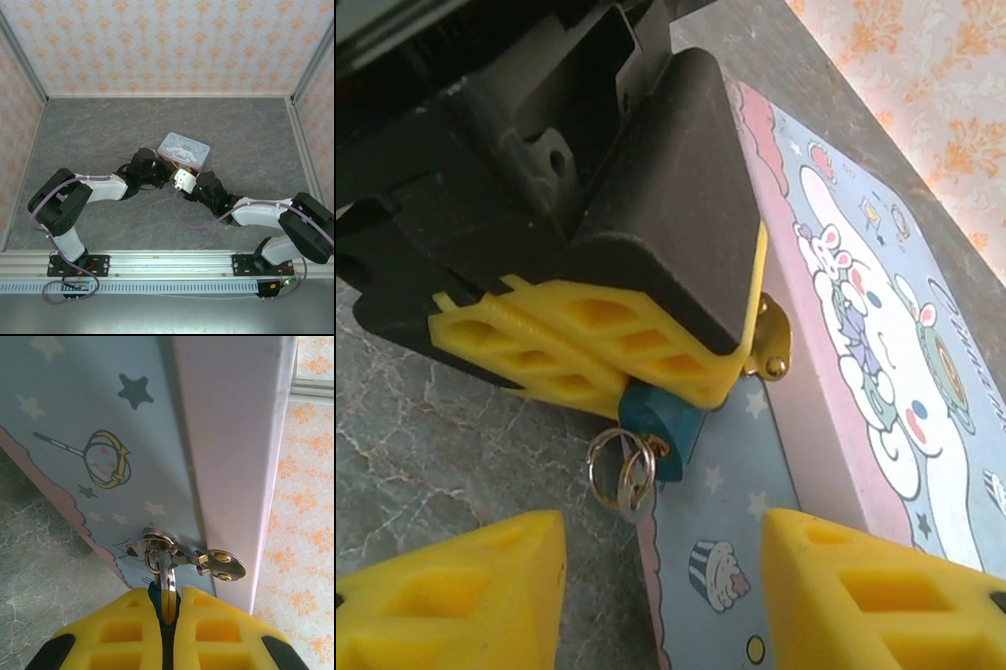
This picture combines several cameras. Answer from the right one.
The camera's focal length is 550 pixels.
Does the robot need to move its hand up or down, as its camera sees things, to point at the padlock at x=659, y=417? Up, toward the padlock at x=659, y=417.
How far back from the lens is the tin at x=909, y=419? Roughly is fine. About 147 millimetres.
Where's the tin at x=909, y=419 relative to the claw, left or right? Going by the photo, right.
